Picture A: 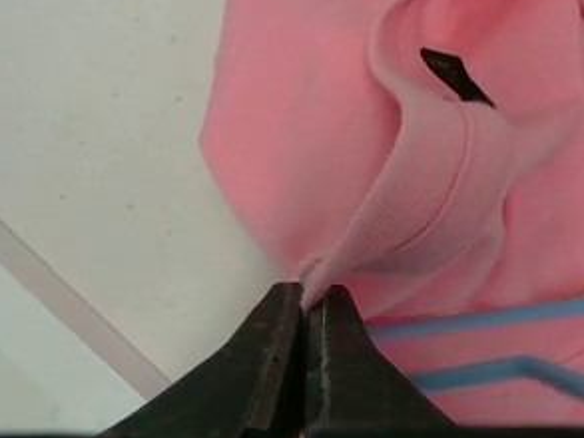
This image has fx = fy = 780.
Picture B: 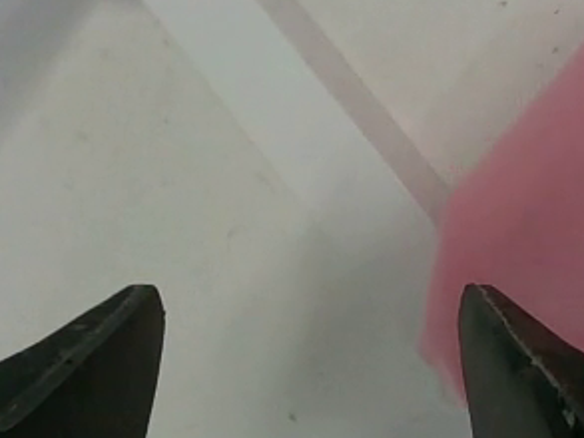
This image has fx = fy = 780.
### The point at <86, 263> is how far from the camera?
Approx. 0.291 m.

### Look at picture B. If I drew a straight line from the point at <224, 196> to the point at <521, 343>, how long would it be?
Approx. 0.157 m.

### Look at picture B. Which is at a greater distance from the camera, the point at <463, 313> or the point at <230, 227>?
The point at <230, 227>.

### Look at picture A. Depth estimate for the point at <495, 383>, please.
Approx. 0.239 m.

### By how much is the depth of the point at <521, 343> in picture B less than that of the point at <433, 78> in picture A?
0.120 m.

